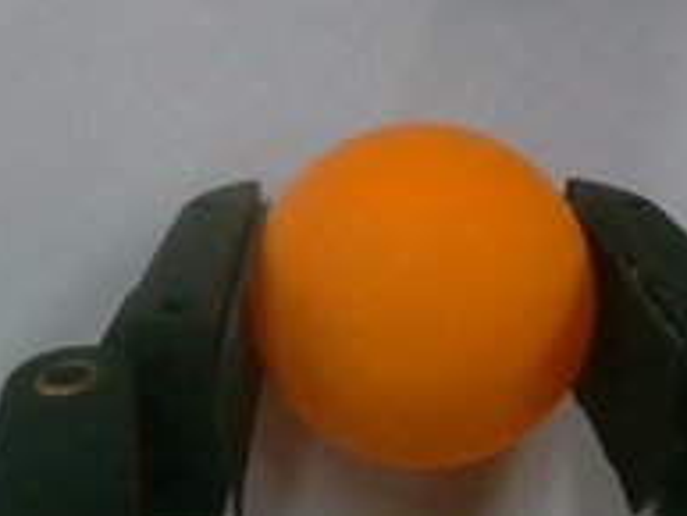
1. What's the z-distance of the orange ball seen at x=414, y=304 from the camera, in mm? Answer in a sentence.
The z-distance from the camera to the orange ball seen at x=414, y=304 is 69 millimetres.
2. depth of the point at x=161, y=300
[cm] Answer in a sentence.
From the viewpoint of this photo, the point at x=161, y=300 is 7.2 centimetres away.
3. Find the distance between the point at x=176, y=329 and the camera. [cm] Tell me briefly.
The depth of the point at x=176, y=329 is 6.8 centimetres.
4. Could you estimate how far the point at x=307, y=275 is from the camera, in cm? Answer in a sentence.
The range from the camera to the point at x=307, y=275 is 7.4 centimetres.
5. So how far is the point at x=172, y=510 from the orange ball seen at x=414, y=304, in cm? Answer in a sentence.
The segment joining the point at x=172, y=510 and the orange ball seen at x=414, y=304 has a length of 3.0 centimetres.
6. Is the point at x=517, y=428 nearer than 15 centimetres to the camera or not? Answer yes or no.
yes
